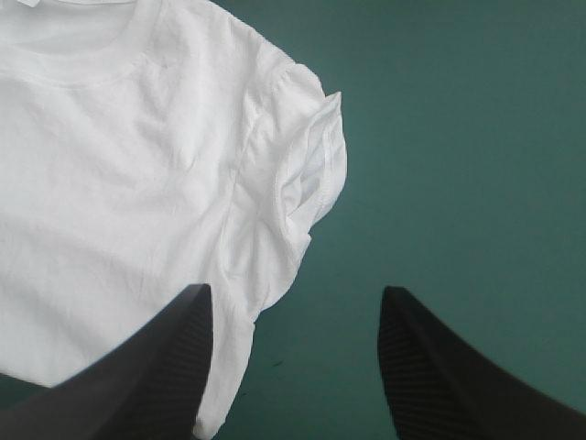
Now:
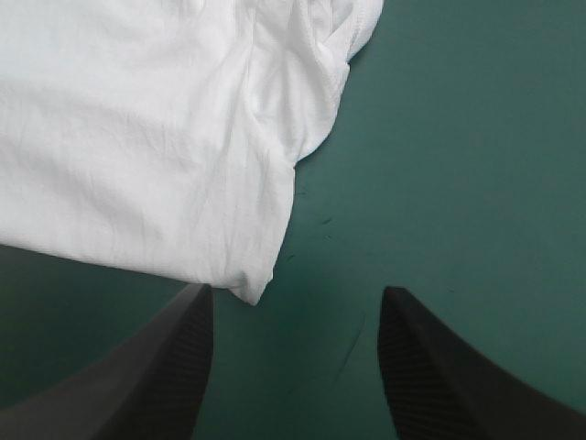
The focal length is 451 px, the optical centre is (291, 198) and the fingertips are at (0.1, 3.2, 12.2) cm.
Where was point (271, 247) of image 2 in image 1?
[226, 396]
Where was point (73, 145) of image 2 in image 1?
[57, 280]
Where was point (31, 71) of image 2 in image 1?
[26, 208]
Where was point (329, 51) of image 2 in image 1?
[295, 225]
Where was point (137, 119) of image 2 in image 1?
[120, 263]
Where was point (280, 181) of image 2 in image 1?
[241, 336]
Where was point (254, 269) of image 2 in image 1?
[209, 417]
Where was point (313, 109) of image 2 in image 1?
[277, 270]
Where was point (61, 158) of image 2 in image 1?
[45, 291]
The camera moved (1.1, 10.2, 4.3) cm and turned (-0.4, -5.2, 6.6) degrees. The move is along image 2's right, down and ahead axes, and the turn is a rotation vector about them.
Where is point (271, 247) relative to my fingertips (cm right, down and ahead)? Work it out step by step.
Match in image 1: (226, 396)
Lens distortion: small
Without the rotation = (226, 396) rotated by (0.4, 5.2, -6.6) degrees = (290, 395)
Parallax in y = 395 − 247 = 148 px
Pixels from centre = 395 − 198 = 197 px
Depth = (focal length × move down − pixels from centre × move ahead) ÷ parallax = (451 × 10.2 − 197 × 4.3) ÷ 148 = (4600.2 − 847.1) ÷ 148 = 3753.1 ÷ 148 = 25.4 cm
Right of the camera = (x − centre x) × depth ÷ focal length = (271 − 291) × 25.4 ÷ 451 = -1.1 cm
Down from the camera = (y − centre y) × depth ÷ focal length = (247 − 198) × 25.4 ÷ 451 = 2.8 cm
From the fingertips = (right, down, depth) − fingertips = (-1.1, 2.8, 25.4) − (0.1, 3.2, 12.2) = (-1.2, -0.4, 13.2) cm
Between the fingers? no
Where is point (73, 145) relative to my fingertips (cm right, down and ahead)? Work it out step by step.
Match in image 1: (57, 280)
Lens distortion: small
Without the rotation = (57, 280) rotated by (0.4, 5.2, -6.6) degrees = (117, 296)
Parallax in y = 296 − 145 = 151 px
Pixels from centre = 296 − 198 = 98 px
Depth = (focal length × move down − pixels from centre × move ahead) ÷ parallax = (451 × 10.2 − 98 × 4.3) ÷ 151 = (4600.2 − 421.4) ÷ 151 = 4178.8 ÷ 151 = 27.7 cm
Right of the camera = (x − centre x) × depth ÷ focal length = (73 − 291) × 27.7 ÷ 451 = -13.4 cm
Down from the camera = (y − centre y) × depth ÷ focal length = (145 − 198) × 27.7 ÷ 451 = -3.3 cm
From the fingertips = (right, down, depth) − fingertips = (-13.4, -3.3, 27.7) − (0.1, 3.2, 12.2) = (-13.5, -6.5, 15.5) cm
Between the fingers? no
